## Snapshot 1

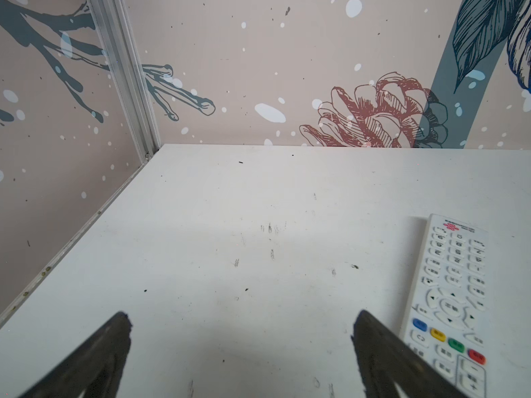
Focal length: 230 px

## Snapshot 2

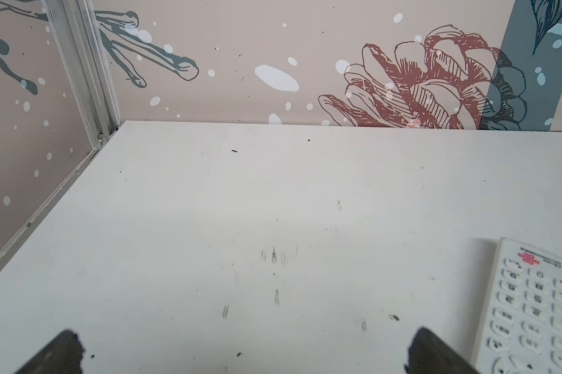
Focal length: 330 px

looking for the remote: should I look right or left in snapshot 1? Right.
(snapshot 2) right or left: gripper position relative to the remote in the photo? Left.
